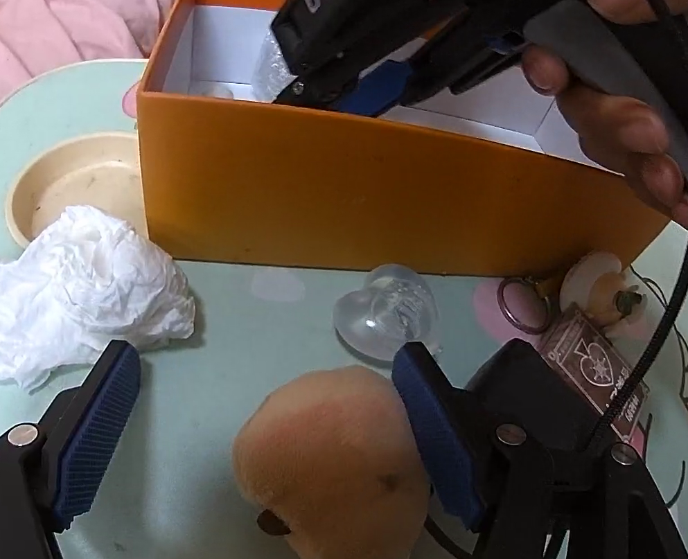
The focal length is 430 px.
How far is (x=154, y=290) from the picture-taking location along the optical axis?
107 millimetres

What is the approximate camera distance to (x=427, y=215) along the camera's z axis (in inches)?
5.44

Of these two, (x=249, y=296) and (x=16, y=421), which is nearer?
(x=16, y=421)

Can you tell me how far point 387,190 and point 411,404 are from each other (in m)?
0.062

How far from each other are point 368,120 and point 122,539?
0.422ft

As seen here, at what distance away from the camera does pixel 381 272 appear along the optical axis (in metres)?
0.157

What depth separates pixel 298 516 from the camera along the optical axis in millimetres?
87

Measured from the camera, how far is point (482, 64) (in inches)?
4.12

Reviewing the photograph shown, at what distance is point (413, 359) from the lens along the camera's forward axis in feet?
0.351

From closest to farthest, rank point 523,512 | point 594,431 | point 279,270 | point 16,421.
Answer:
1. point 523,512
2. point 16,421
3. point 594,431
4. point 279,270

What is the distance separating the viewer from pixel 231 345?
13.1cm

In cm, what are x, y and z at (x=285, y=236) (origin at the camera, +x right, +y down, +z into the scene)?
(-1.9, -1.4, 13.8)

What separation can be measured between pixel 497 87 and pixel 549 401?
0.653 ft

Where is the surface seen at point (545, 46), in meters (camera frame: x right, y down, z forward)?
(0.050, -0.052, 0.081)

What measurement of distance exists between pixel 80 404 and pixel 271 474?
0.045m

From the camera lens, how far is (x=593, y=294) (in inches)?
6.27

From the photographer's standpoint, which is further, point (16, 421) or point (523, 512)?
point (16, 421)

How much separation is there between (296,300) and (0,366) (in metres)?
0.102

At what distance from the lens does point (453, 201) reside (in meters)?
0.134

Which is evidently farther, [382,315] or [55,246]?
[382,315]

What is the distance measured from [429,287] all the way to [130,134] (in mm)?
151

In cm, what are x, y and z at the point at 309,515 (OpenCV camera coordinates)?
(-0.6, 5.4, 8.7)

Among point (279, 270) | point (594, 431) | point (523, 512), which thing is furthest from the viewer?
point (279, 270)
